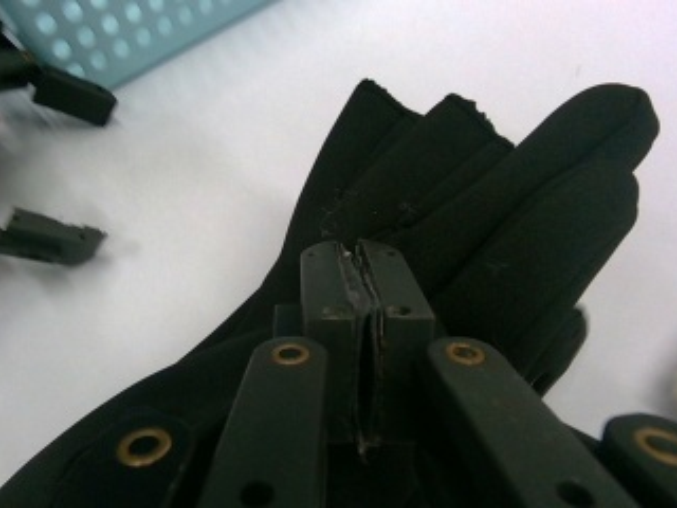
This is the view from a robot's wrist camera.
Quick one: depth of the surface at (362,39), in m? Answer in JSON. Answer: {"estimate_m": 0.289}
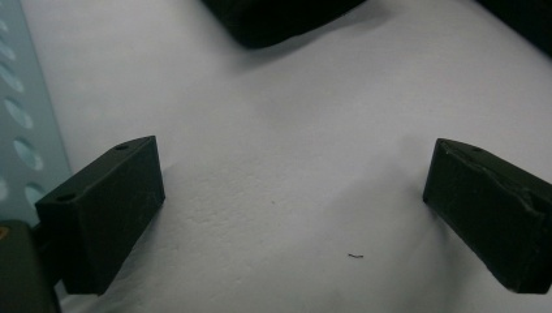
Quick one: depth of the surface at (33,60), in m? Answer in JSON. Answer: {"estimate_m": 0.115}
